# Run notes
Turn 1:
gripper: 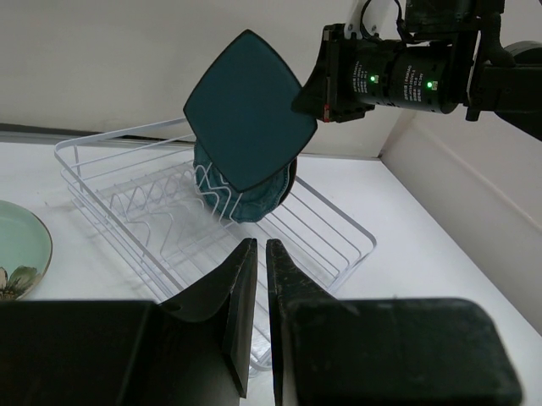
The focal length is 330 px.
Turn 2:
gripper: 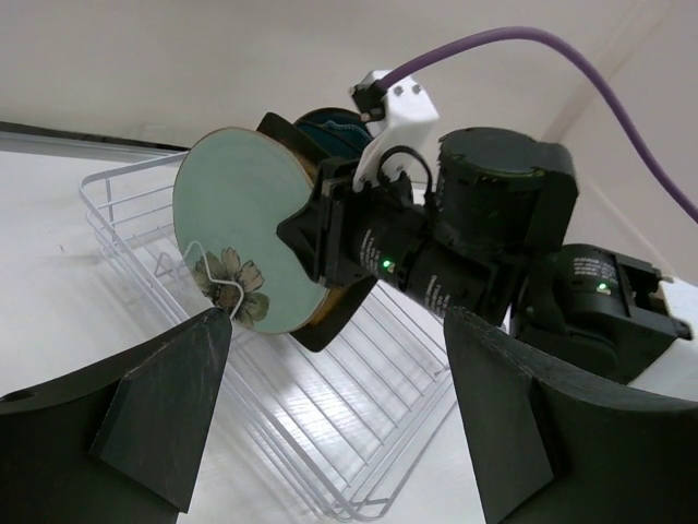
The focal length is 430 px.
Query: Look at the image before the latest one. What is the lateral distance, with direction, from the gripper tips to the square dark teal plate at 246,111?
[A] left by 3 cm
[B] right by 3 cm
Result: [A] left by 3 cm
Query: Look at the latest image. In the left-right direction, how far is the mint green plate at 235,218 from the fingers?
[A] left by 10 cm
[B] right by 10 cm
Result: [A] left by 10 cm
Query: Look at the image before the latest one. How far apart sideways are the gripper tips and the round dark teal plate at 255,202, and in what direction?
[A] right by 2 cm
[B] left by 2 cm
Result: [B] left by 2 cm
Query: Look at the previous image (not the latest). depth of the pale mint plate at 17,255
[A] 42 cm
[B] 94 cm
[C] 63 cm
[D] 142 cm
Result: [A] 42 cm
